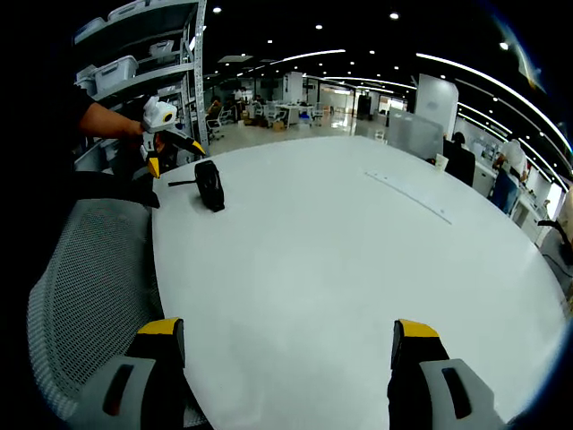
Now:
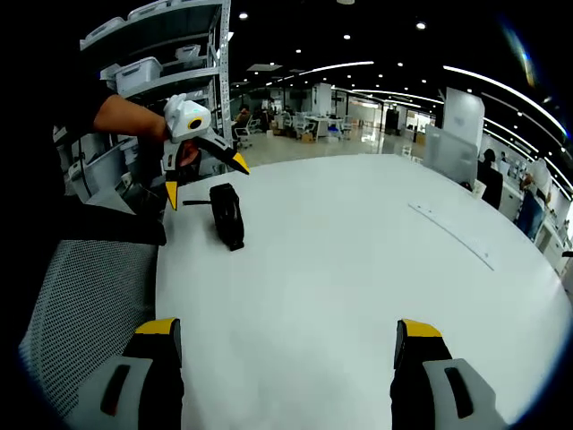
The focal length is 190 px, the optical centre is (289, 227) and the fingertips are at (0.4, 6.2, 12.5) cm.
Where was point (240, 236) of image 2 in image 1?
[221, 202]
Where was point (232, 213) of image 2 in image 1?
[214, 183]
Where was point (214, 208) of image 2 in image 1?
[198, 180]
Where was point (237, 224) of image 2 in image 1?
[219, 192]
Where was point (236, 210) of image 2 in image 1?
[217, 181]
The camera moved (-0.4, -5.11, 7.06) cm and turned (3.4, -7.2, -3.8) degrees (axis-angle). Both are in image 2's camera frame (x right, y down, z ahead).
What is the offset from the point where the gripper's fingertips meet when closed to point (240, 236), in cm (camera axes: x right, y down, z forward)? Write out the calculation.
In image 1: (221, 202)
Lens distortion: too large to triangulate
Depth by eye ~ 29.9 cm
Right of the camera ~ -7.9 cm
Down from the camera ~ 1.6 cm
Offset = (right, down, depth) - fingertips = (-7.9, 1.6, 29.9) - (0.4, 6.2, 12.5) = (-8.3, -4.6, 17.4) cm
Would the fingertips close on that exact spot? no
